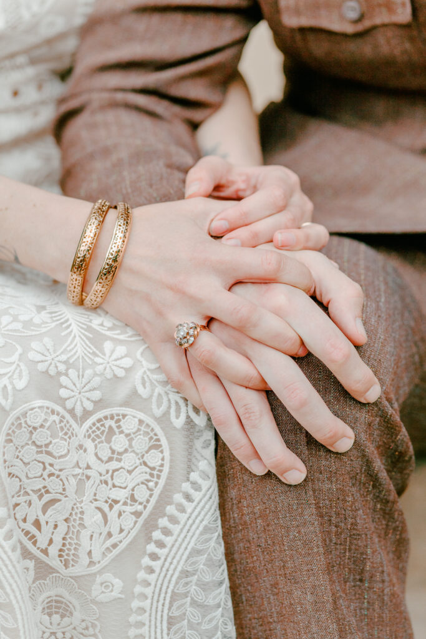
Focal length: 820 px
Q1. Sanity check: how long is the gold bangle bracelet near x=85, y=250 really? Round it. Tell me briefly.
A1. Estimated 6 centimetres.

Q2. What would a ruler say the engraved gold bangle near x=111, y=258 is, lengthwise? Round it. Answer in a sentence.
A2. I'd guess 6 centimetres.

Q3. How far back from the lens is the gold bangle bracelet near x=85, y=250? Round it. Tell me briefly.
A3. Approximately 48 centimetres.

